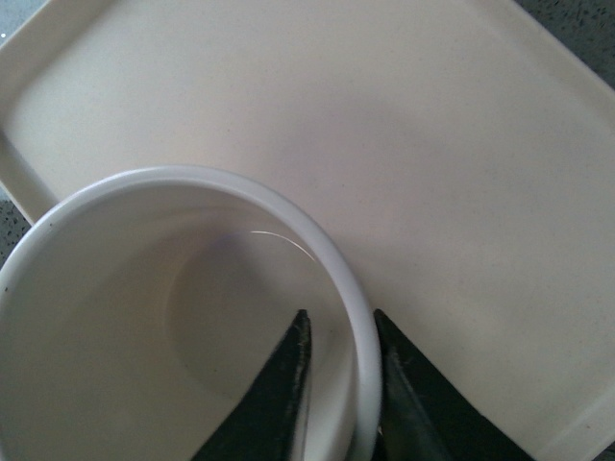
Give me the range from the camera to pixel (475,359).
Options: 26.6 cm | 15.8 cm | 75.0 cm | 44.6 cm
15.8 cm
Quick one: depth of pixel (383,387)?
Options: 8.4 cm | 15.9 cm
8.4 cm
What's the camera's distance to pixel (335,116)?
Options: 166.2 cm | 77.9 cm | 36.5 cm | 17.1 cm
17.1 cm
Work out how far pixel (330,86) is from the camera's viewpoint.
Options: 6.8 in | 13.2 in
6.8 in
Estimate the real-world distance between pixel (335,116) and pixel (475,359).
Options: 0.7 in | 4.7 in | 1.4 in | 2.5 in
4.7 in
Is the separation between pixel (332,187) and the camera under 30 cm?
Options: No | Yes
Yes
